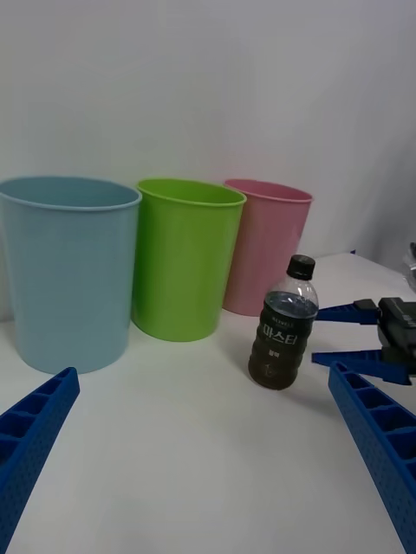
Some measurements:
[request] Less than 20 cm from the camera: is that where the bottle @ (281, 333) is?
[reply] no
[request] Less than 20 cm from the camera: is that where point (211, 382) is?
[reply] no
[request] Less than 100 cm from the camera: is that where point (373, 74) is?
[reply] yes
[request] Less than 80 cm from the camera: is that where point (256, 455) is?
[reply] yes
[request] Less than 27 cm from the camera: is that where point (70, 15) is?
[reply] no
[request] Less than 50 cm from the camera: is that where point (374, 159) is?
[reply] no
